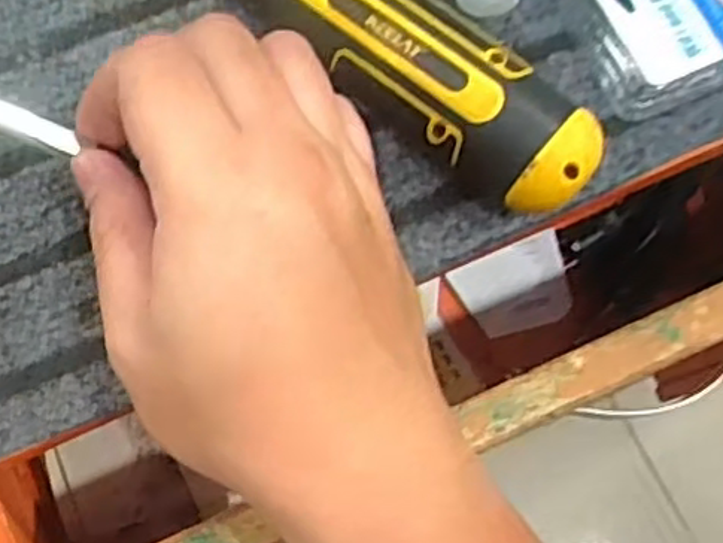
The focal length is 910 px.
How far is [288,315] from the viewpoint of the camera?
23.3cm

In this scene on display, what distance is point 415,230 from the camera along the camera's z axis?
0.320m

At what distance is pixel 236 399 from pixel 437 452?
0.059 metres

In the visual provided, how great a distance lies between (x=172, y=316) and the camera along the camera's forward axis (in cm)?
23.4

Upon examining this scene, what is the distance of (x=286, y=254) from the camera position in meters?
0.234

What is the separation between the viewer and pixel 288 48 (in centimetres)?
28.3

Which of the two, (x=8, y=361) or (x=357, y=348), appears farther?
(x=8, y=361)

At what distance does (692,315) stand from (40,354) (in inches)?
8.55

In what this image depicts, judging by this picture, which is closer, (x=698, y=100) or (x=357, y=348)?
(x=357, y=348)

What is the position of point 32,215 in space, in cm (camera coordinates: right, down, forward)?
(-10.9, -1.9, 29.1)

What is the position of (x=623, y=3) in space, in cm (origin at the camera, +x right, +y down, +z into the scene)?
(8.7, -9.1, 35.7)

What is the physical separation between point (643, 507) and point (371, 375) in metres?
0.952

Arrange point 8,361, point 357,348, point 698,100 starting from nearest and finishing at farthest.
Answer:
point 357,348, point 8,361, point 698,100

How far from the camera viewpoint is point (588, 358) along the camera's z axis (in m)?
0.319

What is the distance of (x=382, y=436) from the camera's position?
242 millimetres

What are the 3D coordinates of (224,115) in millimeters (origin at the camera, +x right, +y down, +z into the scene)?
(-37, -41, 244)

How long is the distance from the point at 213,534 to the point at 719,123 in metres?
0.228

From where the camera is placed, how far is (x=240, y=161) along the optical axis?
23.7 cm

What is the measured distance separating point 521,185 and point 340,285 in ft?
0.269

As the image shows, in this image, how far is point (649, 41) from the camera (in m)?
0.354

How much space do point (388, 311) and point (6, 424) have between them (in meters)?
0.122

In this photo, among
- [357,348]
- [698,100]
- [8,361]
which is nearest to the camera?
[357,348]
